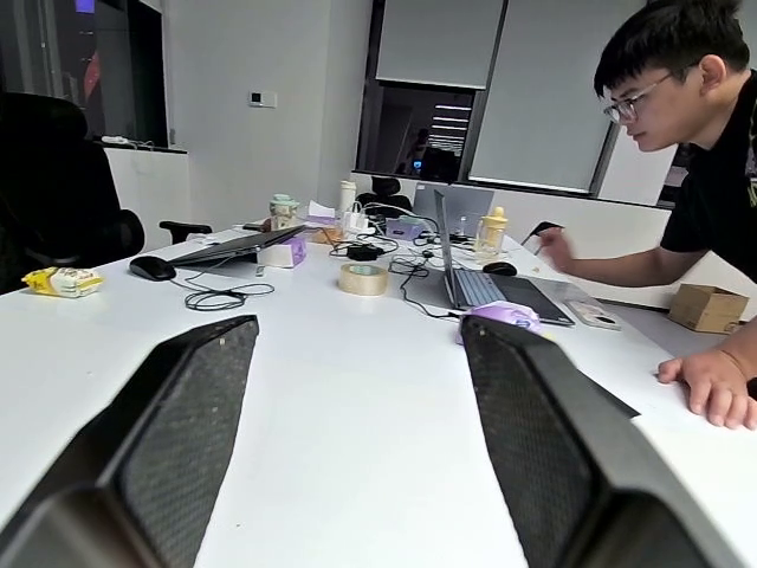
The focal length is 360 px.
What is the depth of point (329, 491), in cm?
30.4
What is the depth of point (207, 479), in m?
0.073
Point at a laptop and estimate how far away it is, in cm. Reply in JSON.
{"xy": [471, 289], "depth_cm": 85.8}
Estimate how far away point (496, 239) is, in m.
1.099
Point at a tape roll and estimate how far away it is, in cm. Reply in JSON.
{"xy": [358, 278], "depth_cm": 76.6}
